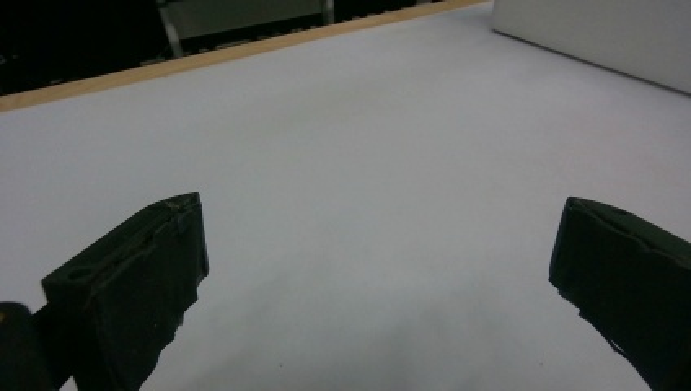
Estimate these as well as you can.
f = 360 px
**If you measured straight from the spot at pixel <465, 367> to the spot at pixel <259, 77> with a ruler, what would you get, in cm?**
About 31.5 cm

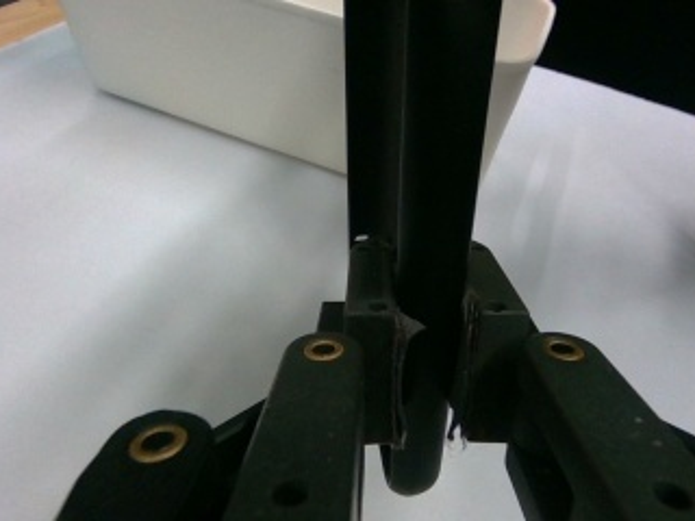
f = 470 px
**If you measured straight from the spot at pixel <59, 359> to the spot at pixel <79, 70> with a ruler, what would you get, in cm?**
About 23.8 cm

